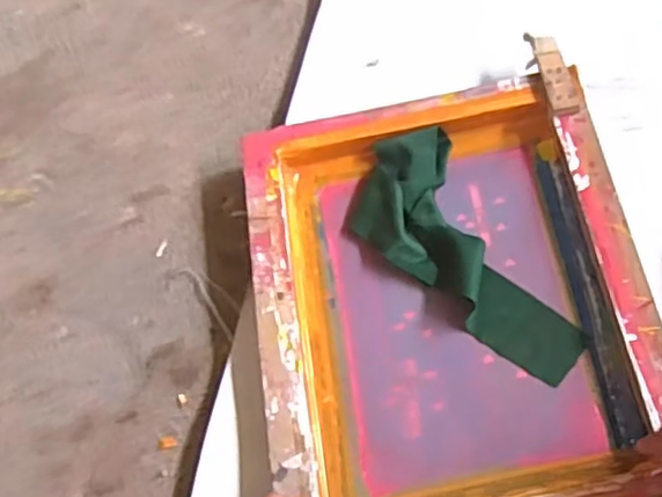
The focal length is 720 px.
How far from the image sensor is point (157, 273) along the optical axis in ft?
2.631

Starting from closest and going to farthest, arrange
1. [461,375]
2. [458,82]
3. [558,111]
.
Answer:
[461,375], [558,111], [458,82]

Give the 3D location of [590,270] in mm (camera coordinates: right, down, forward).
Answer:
(258, 21, 680)

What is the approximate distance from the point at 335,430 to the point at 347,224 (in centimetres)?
21.2

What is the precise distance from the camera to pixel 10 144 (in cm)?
91.7

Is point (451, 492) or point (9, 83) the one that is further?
point (9, 83)

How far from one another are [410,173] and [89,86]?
41.2 cm

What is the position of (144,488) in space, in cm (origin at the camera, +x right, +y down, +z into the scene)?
(-17.2, 22.6, 70.3)

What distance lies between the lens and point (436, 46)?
0.857 m

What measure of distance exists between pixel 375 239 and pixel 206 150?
25.2 centimetres

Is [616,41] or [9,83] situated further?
[9,83]

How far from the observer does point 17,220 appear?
860mm

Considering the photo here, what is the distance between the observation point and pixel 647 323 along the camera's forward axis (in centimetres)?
62.1

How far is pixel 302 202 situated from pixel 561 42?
0.352m

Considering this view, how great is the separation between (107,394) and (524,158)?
489 millimetres

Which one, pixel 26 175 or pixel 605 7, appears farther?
pixel 26 175

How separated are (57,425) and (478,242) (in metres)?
0.445

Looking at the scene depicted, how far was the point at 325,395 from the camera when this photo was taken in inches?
27.24

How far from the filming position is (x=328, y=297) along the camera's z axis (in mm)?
733

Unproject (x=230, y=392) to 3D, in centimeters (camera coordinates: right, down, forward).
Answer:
(-9.4, 14.0, 71.5)

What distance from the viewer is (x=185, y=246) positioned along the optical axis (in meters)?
0.812

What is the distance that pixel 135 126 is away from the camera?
892mm

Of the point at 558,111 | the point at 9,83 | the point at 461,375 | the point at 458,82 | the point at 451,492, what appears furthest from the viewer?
the point at 9,83
